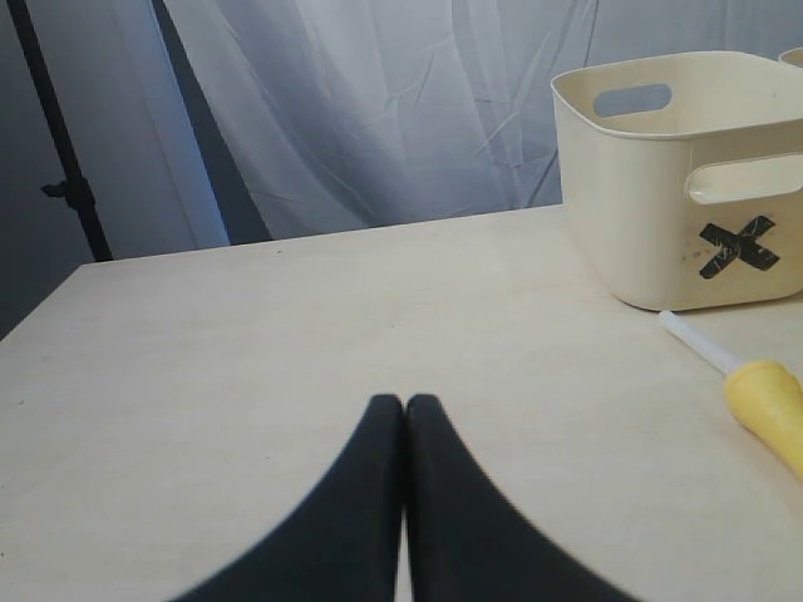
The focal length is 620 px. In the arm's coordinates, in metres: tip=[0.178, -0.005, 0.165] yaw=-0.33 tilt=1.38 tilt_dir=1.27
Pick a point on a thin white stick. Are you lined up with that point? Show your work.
Thin white stick: pixel (675, 325)
Spot straight below the gripper: below the picture
Gap right in the picture ≈ 0.174 m
Gap up in the picture ≈ 0.281 m
Picture right, in the arm's axes = (cos(yaw), sin(yaw)) = (cos(-0.33), sin(-0.33)) = (0.946, -0.324)
Picture up, in the arm's axes = (-sin(yaw), cos(yaw)) = (0.324, 0.946)
Move = gap right * picture right + gap up * picture up = 0.174 * (0.946, -0.324) + 0.281 * (0.324, 0.946) = (0.256, 0.209) m
New position = tip + move = (0.178, -0.005) + (0.256, 0.209) = (0.434, 0.204) m
Distance to move = sqrt(0.256^2 + 0.209^2) = 0.330 m
Lined up (within 0.02 m)? 0.330 >= 0.02, so no
